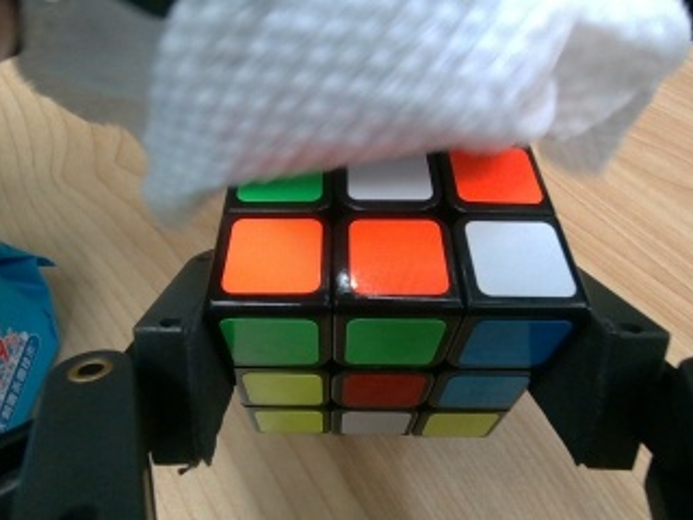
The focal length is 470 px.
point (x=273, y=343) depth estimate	0.07 m
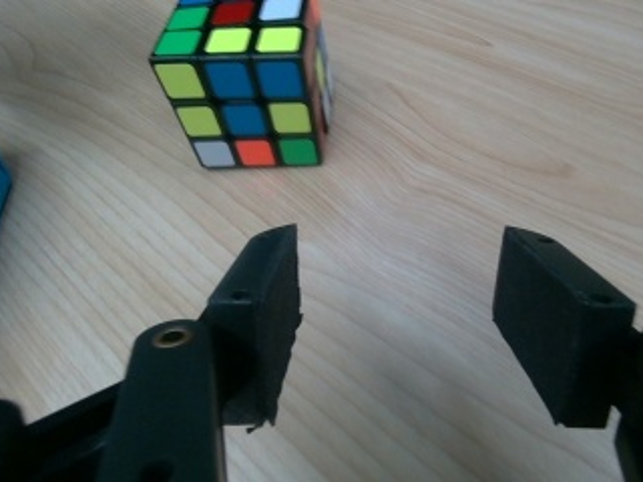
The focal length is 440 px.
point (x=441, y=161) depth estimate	0.19 m
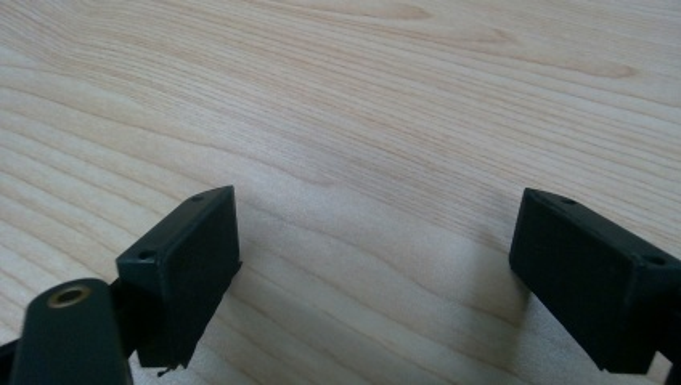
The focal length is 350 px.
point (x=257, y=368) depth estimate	0.09 m
